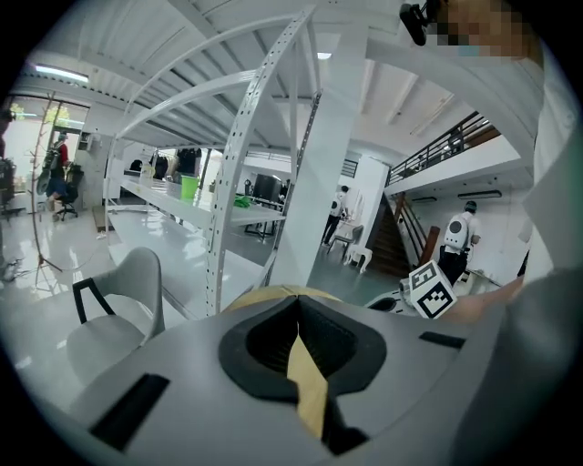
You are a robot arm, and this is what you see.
Input: Could you estimate how far the spot at (246, 208) is from the camera? Answer in a sentence.
Output: Along the camera's viewing axis, the spot at (246, 208) is 61.6 centimeters out.
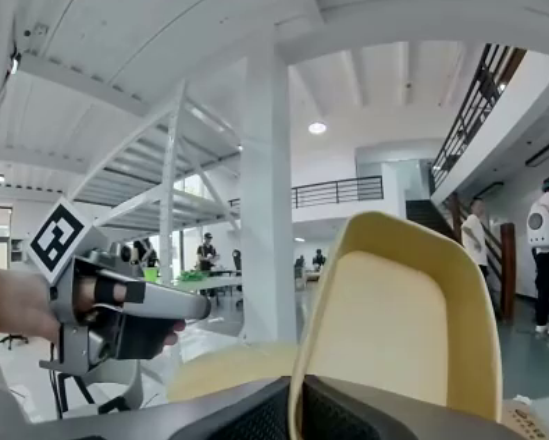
Input: Could you estimate how far the spot at (146, 156) is from the camera? Answer in a sentence.
Output: Along the camera's viewing axis, the spot at (146, 156) is 142.1 centimeters out.
